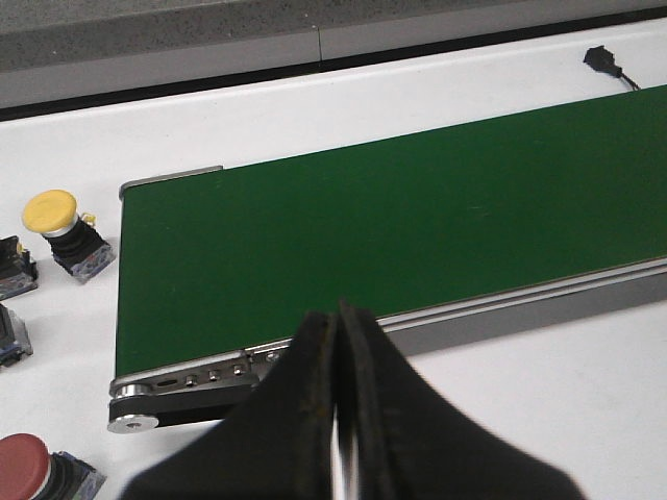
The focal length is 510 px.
Operator: camera to point (54,200) distance pls
[inches]
Robot: 15
Operator: Distance of point (470,307) from the lens in inches?
Robot: 13
Operator: Is point (370,416) more remote from the camera than point (59,180)? Return a boolean.
Robot: false
Operator: Estimate how far from the lens point (400,181) is. [inches]
Robot: 15
Operator: Could you estimate how far point (19,150) is from the camera in inches?
Robot: 20
